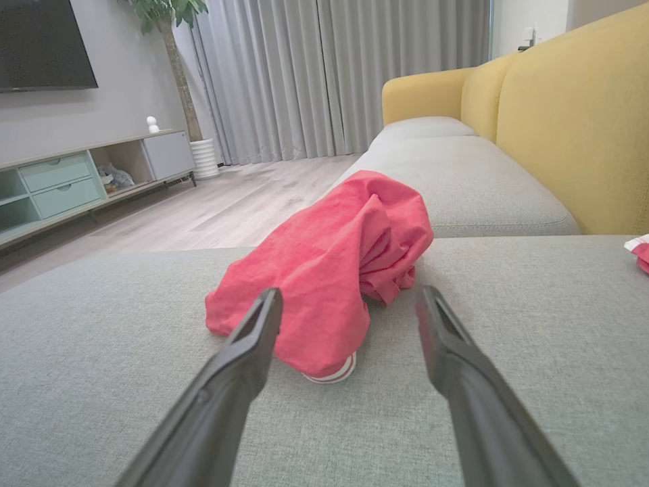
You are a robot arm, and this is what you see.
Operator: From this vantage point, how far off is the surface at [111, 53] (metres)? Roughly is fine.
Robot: About 2.68 metres.
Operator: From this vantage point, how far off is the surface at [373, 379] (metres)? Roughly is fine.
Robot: About 0.22 metres.
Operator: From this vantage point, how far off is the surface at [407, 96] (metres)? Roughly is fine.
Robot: About 2.58 metres.
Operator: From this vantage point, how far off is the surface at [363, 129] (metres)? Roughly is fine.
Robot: About 3.55 metres.
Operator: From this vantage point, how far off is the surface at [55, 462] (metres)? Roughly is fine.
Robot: About 0.21 metres.
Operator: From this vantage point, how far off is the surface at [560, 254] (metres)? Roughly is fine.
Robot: About 0.35 metres.
